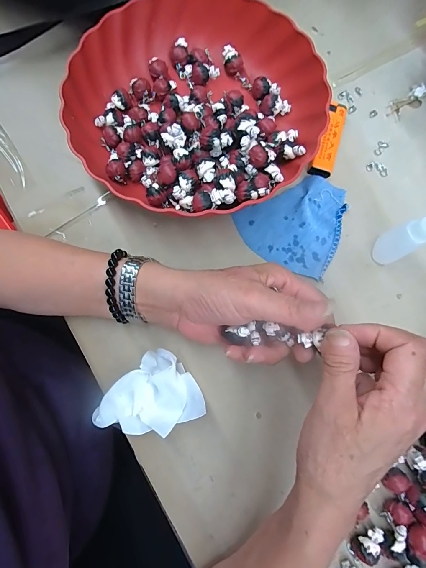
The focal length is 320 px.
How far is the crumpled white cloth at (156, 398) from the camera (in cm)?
27.7
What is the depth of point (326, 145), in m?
0.32
